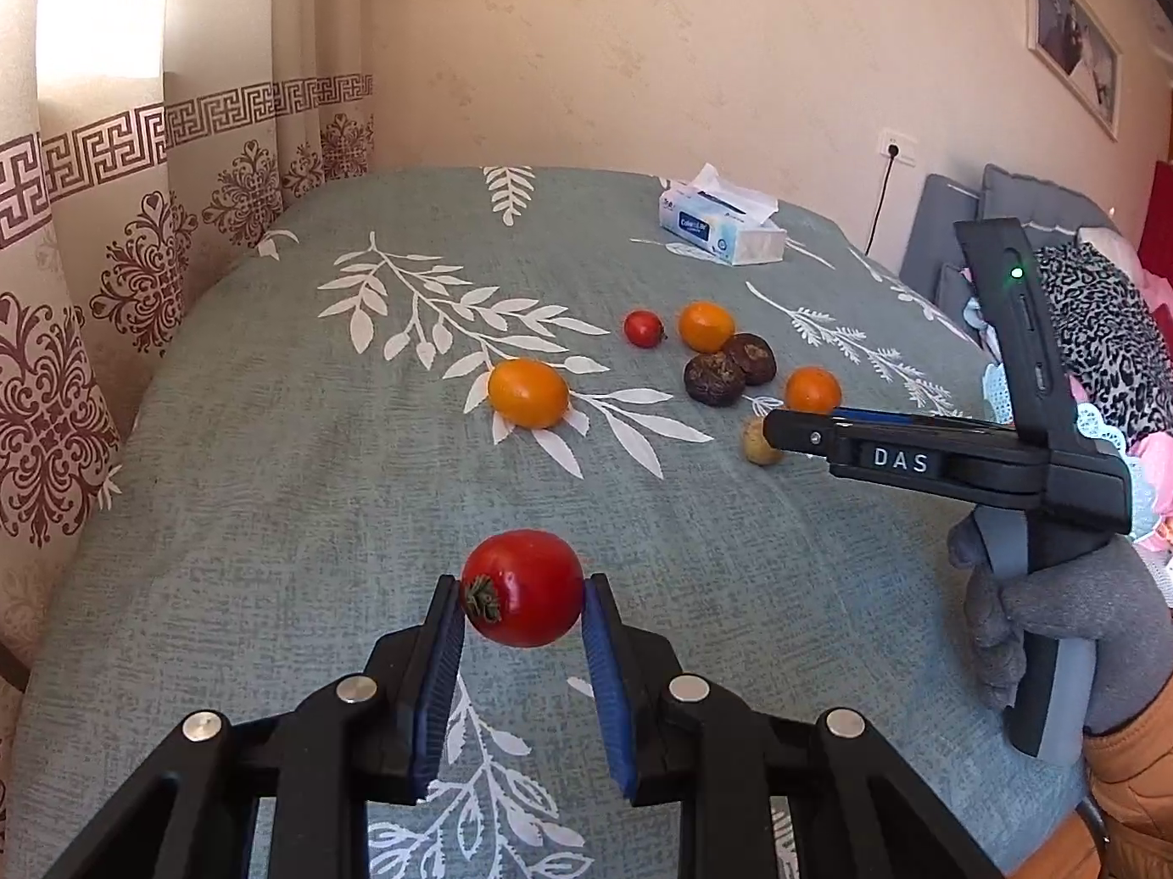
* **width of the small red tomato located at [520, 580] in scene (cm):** 2.8
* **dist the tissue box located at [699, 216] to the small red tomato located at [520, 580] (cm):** 52.3
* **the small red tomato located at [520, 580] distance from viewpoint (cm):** 11.2
